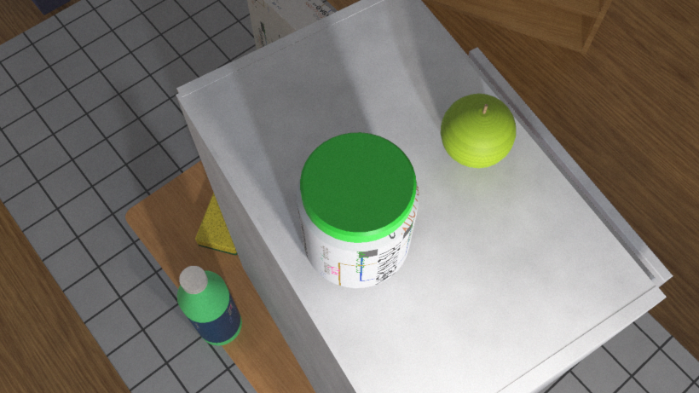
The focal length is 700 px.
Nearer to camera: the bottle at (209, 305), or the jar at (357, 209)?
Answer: the jar
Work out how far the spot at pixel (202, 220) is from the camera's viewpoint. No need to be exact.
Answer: about 102 cm
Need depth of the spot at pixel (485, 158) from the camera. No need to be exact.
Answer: about 55 cm
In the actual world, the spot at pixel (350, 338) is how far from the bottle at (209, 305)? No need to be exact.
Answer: about 36 cm
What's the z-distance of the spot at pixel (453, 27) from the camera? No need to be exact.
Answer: about 225 cm
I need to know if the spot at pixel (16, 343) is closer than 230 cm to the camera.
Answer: yes
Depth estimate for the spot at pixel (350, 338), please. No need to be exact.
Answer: about 52 cm
